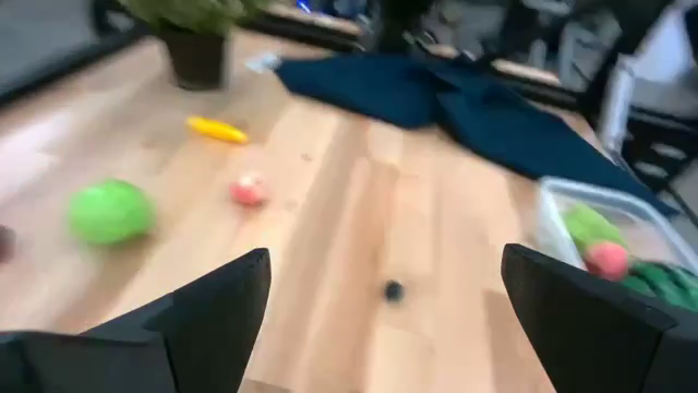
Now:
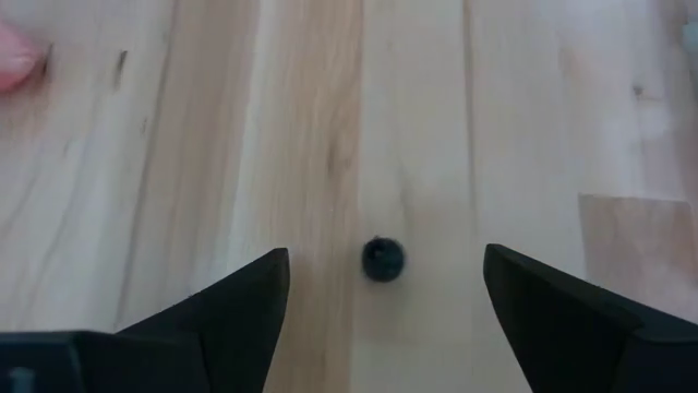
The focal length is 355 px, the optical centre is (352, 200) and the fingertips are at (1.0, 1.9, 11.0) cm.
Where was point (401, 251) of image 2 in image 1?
[403, 289]
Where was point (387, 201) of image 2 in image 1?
[398, 273]
